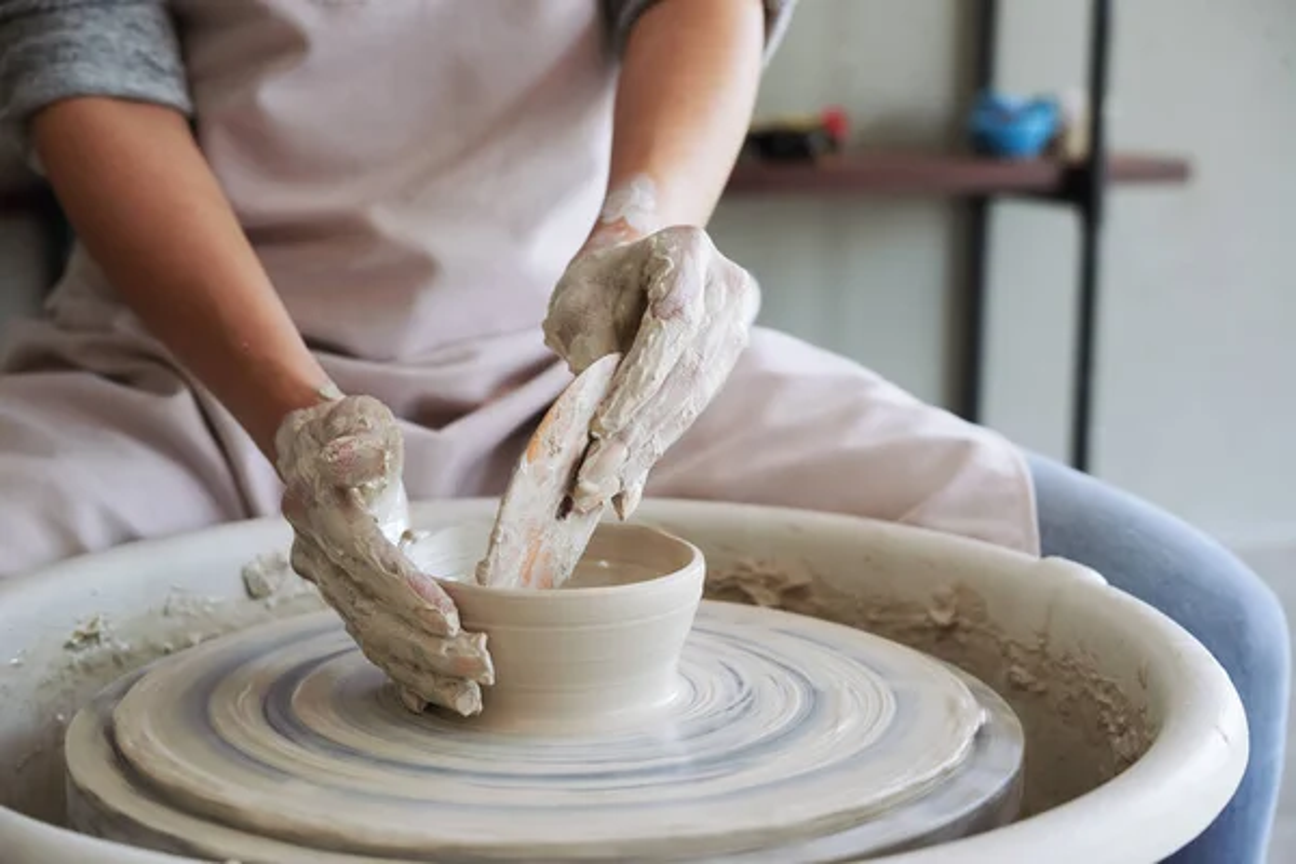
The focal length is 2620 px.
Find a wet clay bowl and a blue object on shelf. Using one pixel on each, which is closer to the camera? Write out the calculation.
Wet clay bowl: pixel (577, 627), depth ≈ 95.3 cm
Blue object on shelf: pixel (1014, 126), depth ≈ 216.6 cm
Compare the depths: 95.3 < 216.6
Closer to the camera: wet clay bowl
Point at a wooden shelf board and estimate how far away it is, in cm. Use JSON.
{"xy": [942, 173], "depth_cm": 209.4}
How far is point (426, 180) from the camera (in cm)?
126.0
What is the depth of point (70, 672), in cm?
108.0
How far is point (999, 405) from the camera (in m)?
2.391
